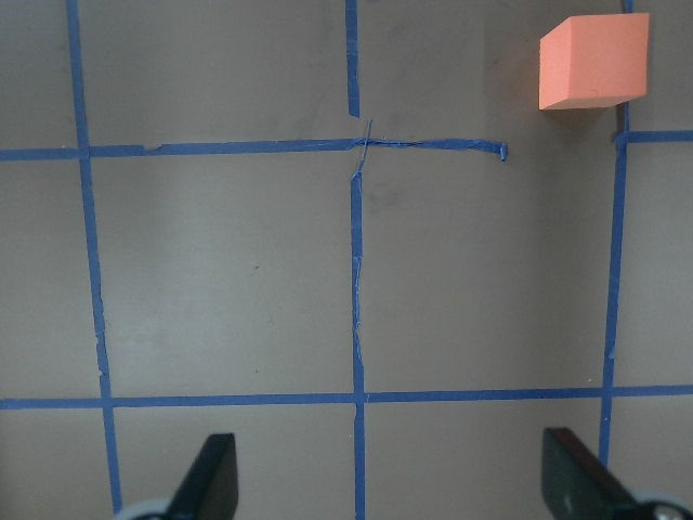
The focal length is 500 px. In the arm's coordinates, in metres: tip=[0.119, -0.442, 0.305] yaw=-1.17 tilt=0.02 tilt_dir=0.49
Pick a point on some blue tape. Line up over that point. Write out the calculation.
Blue tape: at (354, 43)
Going straight down, the gripper lands at: (365, 295)
Offset right in the image ≈ -0.006 m
Offset up in the image ≈ 0.224 m
Image right, in the arm's axes = (cos(yaw), sin(yaw)) = (cos(-1.17), sin(-1.17)) = (0.390, -0.921)
Image up, in the arm's axes = (-sin(yaw), cos(yaw)) = (0.921, 0.390)
Move = offset right × image right + offset up × image up = -0.006 × (0.390, -0.921) + 0.224 × (0.921, 0.390) = (0.204, 0.093) m
Goal = tip + move = (0.119, -0.442) + (0.204, 0.093) = (0.323, -0.349) m
Distance to move = √(0.204² + 0.093²) = 0.224 m
Lined up before moving (within 0.02 m)? 0.224 ≥ 0.02, so no
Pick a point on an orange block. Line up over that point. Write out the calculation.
Orange block: at (592, 59)
Going straight down, the gripper lands at: (365, 295)
Offset right in the image ≈ 0.176 m
Offset up in the image ≈ 0.189 m
Image right, in the arm's axes = (cos(yaw), sin(yaw)) = (cos(-1.17), sin(-1.17)) = (0.390, -0.921)
Image up, in the arm's axes = (-sin(yaw), cos(yaw)) = (0.921, 0.390)
Move = offset right × image right + offset up × image up = 0.176 × (0.390, -0.921) + 0.189 × (0.921, 0.390) = (0.243, -0.088) m
Goal = tip + move = (0.119, -0.442) + (0.243, -0.088) = (0.362, -0.530) m
Distance to move = √(0.243² + (-0.088)²) = 0.258 m
Lined up before moving (within 0.02 m)? 0.258 ≥ 0.02, so no
